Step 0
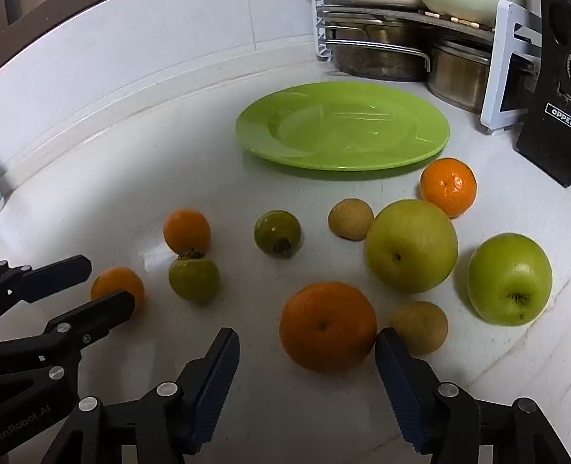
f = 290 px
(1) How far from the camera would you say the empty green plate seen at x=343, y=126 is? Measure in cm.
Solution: 28.5 centimetres
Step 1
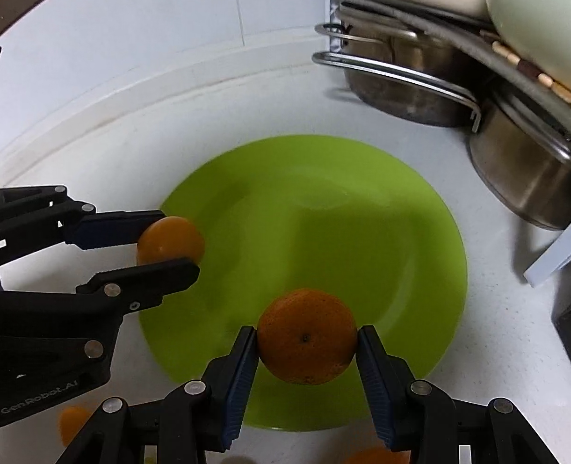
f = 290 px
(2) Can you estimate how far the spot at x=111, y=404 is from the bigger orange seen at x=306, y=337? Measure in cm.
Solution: 7.2 centimetres
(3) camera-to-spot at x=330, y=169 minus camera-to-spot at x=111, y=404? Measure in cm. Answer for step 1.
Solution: 16.8 centimetres
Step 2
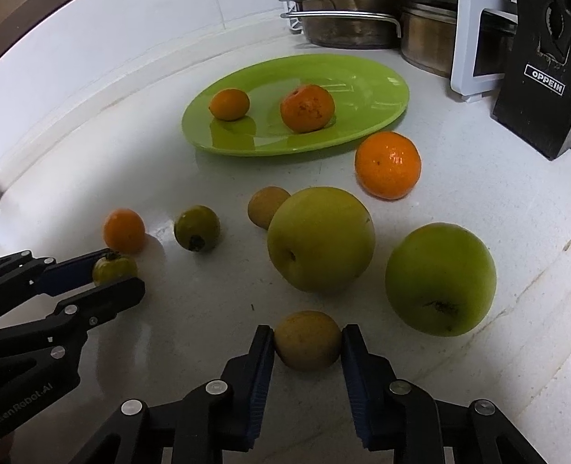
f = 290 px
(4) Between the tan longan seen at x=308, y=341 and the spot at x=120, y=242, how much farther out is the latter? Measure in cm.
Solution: 7.0 centimetres
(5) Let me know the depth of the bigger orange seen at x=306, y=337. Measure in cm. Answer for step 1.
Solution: 10.1 centimetres
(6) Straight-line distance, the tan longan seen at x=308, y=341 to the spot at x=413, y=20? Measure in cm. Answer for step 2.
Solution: 37.7 centimetres
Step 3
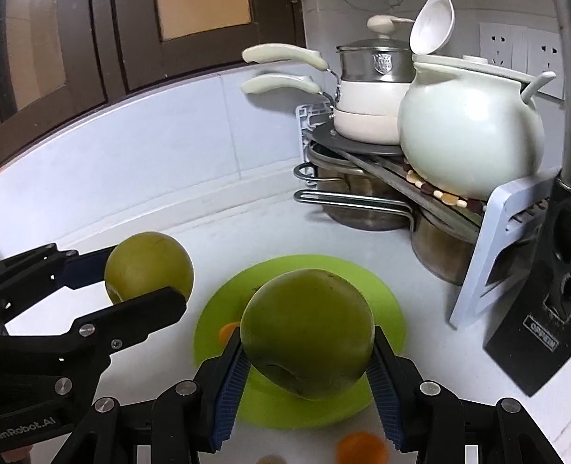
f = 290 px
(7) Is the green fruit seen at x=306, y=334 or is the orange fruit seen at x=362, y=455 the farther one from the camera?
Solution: the orange fruit
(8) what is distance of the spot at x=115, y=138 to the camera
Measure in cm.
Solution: 42.1 centimetres
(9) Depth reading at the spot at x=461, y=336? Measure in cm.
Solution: 25.2 centimetres
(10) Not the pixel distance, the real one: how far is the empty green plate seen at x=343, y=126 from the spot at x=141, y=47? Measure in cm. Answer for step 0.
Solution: 41.2 centimetres
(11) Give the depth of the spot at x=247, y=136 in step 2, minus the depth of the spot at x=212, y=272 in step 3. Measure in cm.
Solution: -16.6 centimetres
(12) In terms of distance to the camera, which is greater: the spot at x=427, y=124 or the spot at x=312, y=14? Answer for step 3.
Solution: the spot at x=312, y=14
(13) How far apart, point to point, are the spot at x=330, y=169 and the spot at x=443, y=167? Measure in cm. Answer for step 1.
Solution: 11.3 centimetres
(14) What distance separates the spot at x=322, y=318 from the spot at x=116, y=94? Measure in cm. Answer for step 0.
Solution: 55.0 centimetres
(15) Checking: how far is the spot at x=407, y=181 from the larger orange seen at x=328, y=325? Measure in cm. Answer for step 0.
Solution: 15.8 centimetres
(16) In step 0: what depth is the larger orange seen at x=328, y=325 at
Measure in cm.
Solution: 10.8 centimetres
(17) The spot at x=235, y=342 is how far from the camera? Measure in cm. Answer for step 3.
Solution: 10.2 centimetres
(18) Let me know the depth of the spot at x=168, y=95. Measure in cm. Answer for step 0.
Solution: 46.9 centimetres
